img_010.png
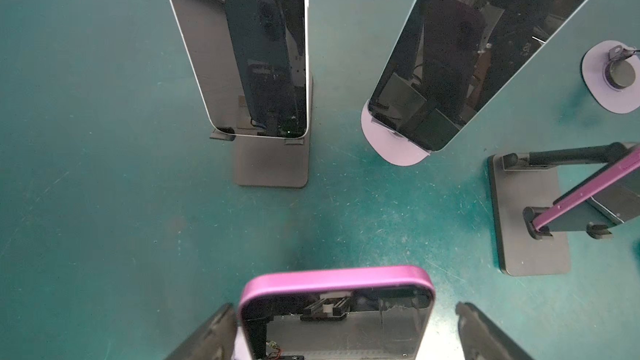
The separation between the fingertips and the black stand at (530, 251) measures 23.7 centimeters.
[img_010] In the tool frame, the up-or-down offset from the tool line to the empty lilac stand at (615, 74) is 6.1 centimeters up.
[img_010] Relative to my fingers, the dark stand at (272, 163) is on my left.
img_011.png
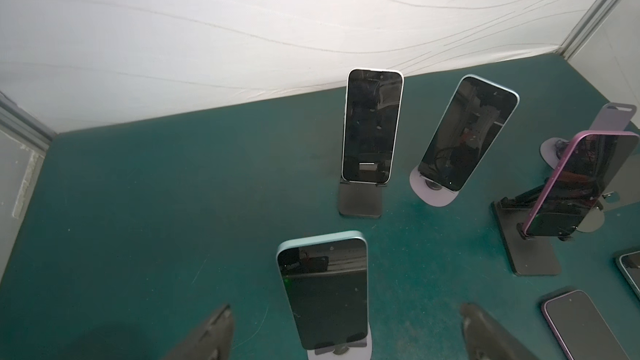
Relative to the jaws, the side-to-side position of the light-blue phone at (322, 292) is 1.8 centimeters left.
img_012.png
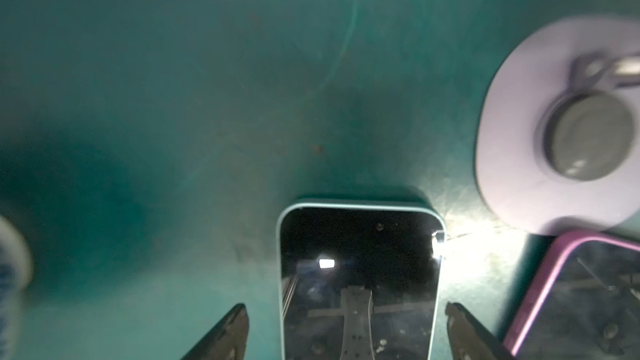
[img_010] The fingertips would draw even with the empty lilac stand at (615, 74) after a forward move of 23.9 centimeters.
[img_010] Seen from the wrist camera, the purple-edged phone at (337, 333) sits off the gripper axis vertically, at 0.5 centimeters down.
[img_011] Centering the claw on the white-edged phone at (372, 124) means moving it 3.9 centimeters right and 0.0 centimeters up.
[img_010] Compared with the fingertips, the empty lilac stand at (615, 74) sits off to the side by 31.6 centimeters right.
